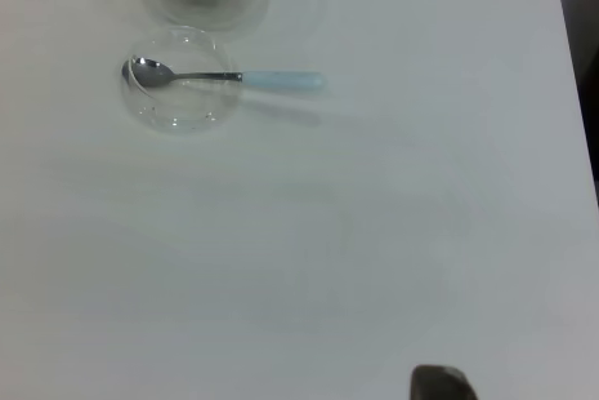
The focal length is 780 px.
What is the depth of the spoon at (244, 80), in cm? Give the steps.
Actual size ≈ 14.5 cm
Edges: (122, 70), (320, 87)
Size in the image = √((320 − 122)² + (87 − 70)²) = 199 px
Distance from the camera = focal length × actual size / size in the image = 780 × 14.5 / 199 = 56.8 cm
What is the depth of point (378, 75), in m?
0.60
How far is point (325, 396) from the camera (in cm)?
46.5
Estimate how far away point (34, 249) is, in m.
0.49
